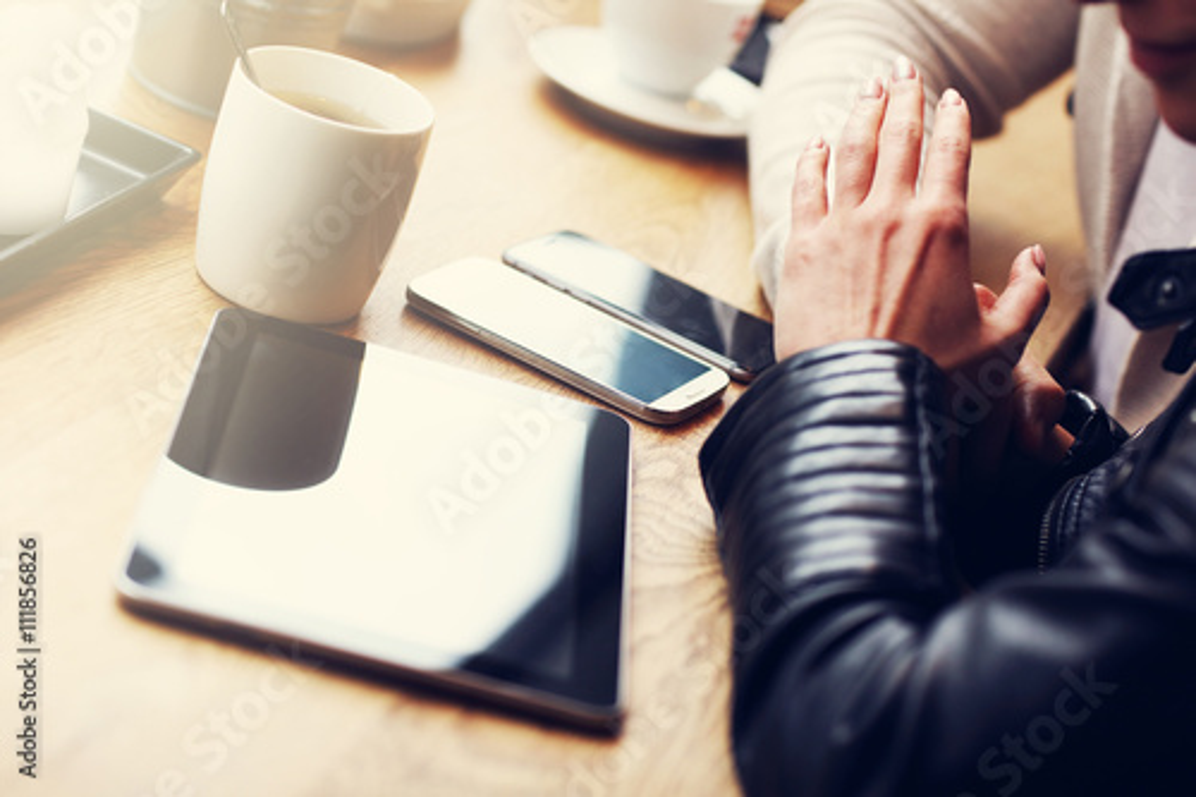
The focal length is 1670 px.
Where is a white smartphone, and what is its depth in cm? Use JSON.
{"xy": [568, 341], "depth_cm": 72.1}
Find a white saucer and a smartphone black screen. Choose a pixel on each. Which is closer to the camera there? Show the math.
White saucer: at (635, 104), depth: about 95.7 cm
Smartphone black screen: at (649, 300), depth: about 77.2 cm
Comparison: 77.2 < 95.7
Closer to the camera: smartphone black screen
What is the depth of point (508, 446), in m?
0.646
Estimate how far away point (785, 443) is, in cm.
61.6
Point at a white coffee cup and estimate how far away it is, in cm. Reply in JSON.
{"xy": [307, 185], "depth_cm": 64.8}
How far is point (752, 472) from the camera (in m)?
0.624
